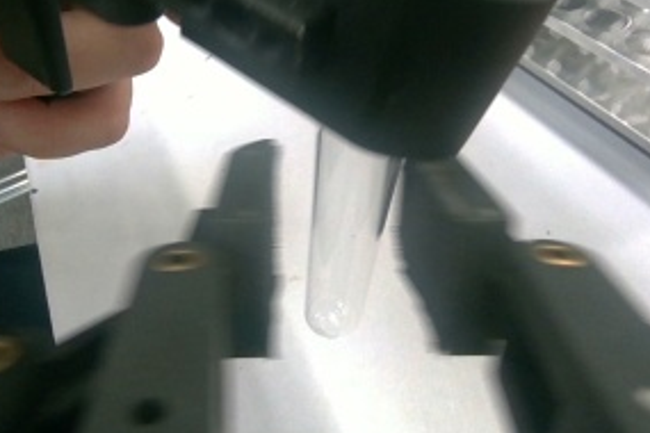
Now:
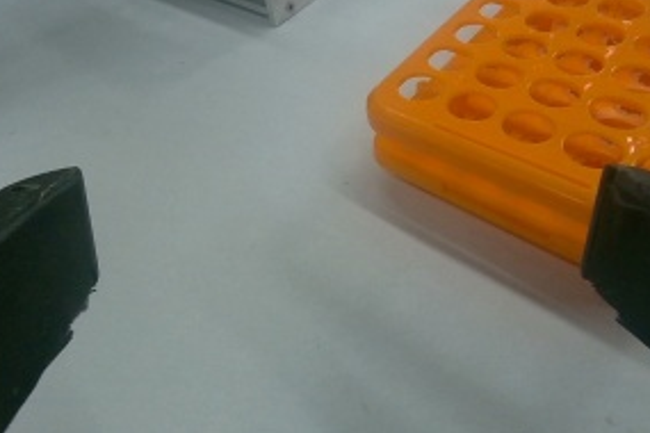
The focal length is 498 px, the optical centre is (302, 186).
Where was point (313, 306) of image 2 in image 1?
out of view
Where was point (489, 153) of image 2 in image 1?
out of view
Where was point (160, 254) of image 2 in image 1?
out of view
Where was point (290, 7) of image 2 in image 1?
out of view
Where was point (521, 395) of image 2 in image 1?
out of view
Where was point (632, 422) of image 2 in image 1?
out of view
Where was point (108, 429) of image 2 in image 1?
out of view
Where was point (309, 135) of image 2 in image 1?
out of view
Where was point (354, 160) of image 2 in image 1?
out of view
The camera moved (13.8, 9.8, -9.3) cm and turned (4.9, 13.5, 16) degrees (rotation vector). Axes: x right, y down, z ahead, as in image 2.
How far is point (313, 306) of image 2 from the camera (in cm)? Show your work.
In image 1: out of view, so can't triangulate
Estimated depth ≈ 19.7 cm
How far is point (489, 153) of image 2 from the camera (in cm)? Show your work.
In image 1: out of view, so can't triangulate
Estimated depth ≈ 17.4 cm
